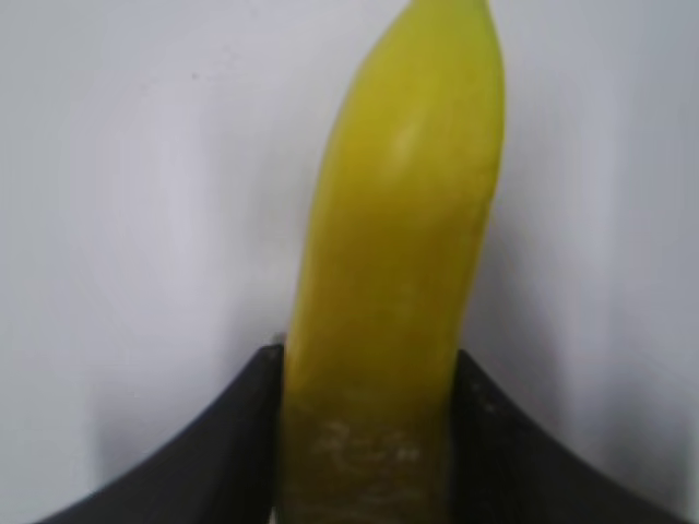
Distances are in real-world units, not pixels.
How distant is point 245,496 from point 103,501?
0.078ft

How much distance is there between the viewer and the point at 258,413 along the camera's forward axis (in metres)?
0.09

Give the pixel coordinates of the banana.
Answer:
(400, 250)

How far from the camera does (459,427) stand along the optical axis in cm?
10.0

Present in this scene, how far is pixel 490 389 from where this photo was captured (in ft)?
0.32

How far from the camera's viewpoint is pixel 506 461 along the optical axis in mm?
78

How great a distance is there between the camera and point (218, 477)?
7.2cm

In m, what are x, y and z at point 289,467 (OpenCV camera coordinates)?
(-0.013, 0.049, 0.118)

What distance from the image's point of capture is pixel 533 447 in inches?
3.14

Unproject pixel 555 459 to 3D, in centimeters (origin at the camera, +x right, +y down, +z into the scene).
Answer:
(2.9, 3.0, 7.7)

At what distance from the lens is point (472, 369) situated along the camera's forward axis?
0.348 feet

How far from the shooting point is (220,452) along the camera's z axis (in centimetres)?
7.8
